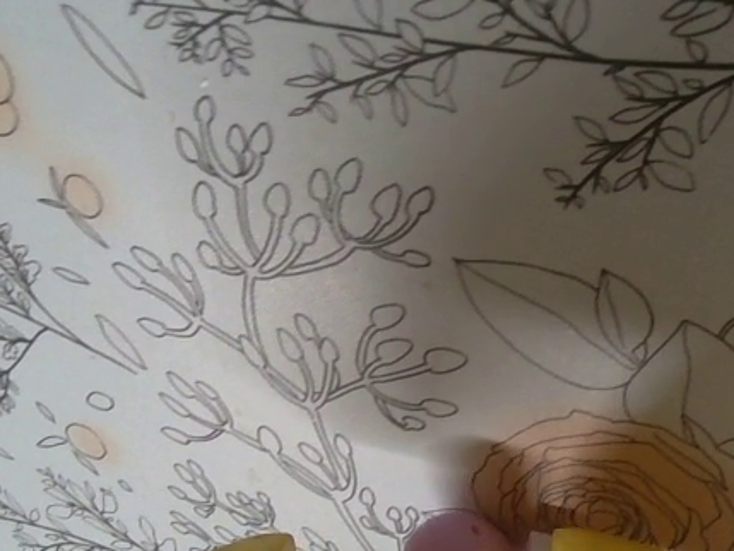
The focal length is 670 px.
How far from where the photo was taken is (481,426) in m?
0.093

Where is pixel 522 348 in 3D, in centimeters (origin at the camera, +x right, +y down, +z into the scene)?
(2.0, 0.9, 8.4)

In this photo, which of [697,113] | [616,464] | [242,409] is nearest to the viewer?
[697,113]

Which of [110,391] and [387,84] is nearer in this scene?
[387,84]

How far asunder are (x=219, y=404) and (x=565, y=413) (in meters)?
0.057

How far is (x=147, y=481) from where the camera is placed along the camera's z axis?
131mm

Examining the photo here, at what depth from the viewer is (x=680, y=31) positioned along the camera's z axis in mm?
62

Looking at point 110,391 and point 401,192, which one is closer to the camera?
point 401,192

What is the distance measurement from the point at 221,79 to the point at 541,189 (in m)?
0.041

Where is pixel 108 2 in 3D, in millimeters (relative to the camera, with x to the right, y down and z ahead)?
(-31, -33, 84)

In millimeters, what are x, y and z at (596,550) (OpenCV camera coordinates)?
(28, 34, 78)

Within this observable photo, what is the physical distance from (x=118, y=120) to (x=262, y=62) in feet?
0.080

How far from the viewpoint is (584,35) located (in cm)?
6.5

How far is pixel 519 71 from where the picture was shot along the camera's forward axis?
6.9cm

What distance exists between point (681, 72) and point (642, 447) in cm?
4.8

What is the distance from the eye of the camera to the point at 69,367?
0.123m

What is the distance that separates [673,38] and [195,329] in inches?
3.02

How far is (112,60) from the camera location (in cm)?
8.8

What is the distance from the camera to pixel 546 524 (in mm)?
97

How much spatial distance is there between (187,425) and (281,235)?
0.151 ft

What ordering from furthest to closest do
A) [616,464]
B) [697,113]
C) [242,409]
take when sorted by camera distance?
[242,409] → [616,464] → [697,113]

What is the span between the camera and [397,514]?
108mm
